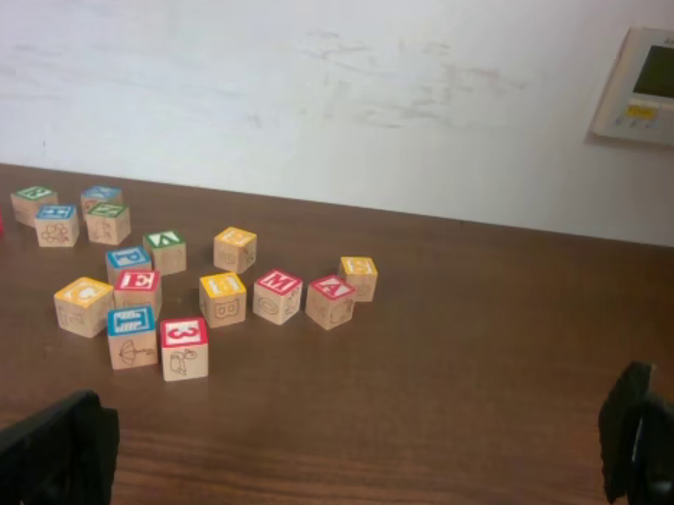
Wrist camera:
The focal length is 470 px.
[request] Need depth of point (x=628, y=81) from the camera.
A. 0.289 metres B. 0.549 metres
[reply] B
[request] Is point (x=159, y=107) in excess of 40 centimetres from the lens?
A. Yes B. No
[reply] A
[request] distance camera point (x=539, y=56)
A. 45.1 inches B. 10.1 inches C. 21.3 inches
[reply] C
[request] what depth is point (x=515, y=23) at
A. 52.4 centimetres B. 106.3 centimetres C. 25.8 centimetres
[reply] A
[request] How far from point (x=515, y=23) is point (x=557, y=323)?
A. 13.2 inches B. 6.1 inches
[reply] A
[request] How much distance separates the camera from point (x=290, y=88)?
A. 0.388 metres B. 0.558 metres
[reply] B
